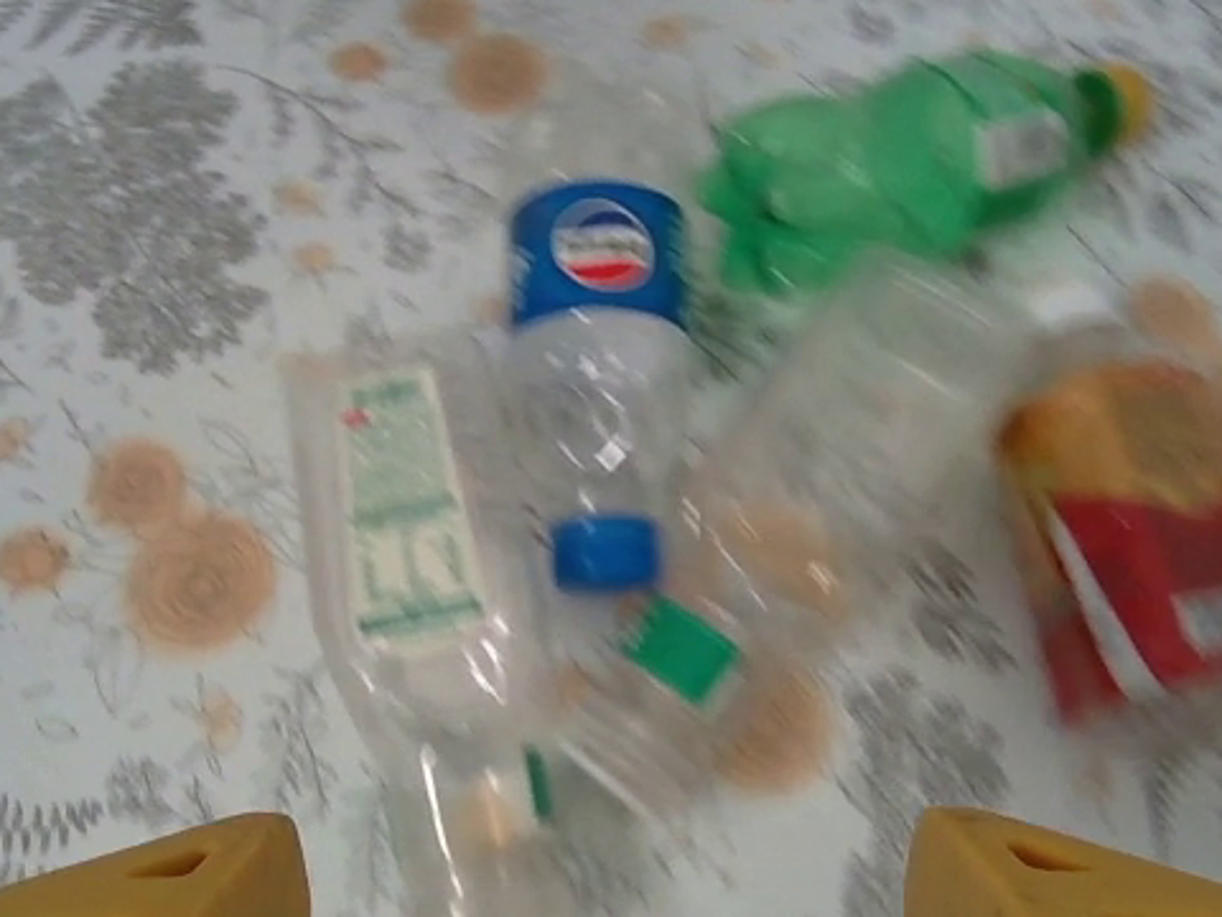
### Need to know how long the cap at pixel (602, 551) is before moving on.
approx. 2.9 centimetres

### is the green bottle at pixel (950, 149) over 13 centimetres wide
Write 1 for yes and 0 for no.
0

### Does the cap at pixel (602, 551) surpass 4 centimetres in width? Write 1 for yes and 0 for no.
0

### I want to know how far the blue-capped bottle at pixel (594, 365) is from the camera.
approx. 27.8 centimetres

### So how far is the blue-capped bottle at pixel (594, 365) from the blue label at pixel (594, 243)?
approx. 3.5 centimetres

